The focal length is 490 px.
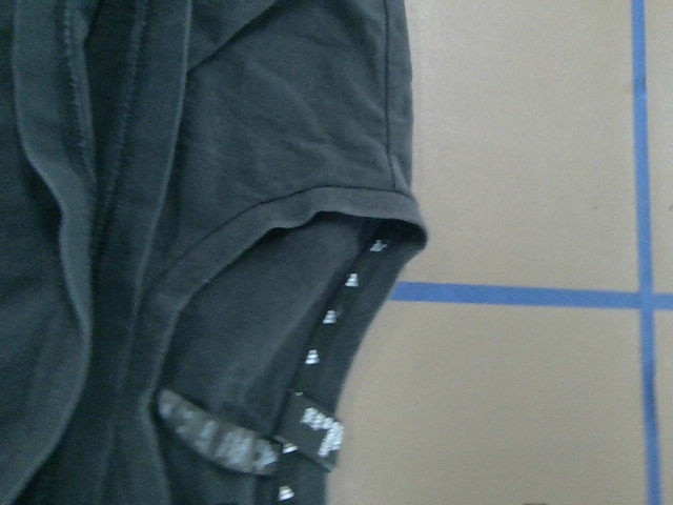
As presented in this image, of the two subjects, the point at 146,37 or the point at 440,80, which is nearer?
the point at 146,37

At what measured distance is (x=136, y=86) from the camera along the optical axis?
0.700 ft

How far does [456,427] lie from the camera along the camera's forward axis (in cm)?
24.0

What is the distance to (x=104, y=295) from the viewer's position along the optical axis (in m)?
0.203

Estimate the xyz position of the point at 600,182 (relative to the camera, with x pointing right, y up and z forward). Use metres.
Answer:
(0.151, 0.039, 0.278)

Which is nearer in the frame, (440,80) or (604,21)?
(440,80)

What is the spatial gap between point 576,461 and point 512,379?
58mm

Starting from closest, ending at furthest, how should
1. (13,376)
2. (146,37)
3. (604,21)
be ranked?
(13,376) < (146,37) < (604,21)

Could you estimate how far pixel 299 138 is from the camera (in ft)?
0.723

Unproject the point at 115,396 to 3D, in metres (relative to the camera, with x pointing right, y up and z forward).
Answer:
(-0.091, -0.059, 0.199)

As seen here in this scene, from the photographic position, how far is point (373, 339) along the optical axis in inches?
9.14

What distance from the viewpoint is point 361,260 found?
23.0 centimetres

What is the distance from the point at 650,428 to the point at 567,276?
0.325ft

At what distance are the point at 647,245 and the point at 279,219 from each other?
0.217 m

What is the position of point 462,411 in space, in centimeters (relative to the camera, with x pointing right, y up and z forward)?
(6.2, -8.0, 24.2)

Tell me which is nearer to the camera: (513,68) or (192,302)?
(192,302)

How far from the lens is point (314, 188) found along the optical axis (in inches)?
8.57

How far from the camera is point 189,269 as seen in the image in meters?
0.212

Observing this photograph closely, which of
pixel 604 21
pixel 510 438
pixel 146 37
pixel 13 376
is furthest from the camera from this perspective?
pixel 604 21

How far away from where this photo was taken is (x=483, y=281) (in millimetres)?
252

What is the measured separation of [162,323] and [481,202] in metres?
0.168

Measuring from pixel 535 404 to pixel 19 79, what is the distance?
0.937 ft

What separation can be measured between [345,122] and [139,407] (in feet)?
0.501
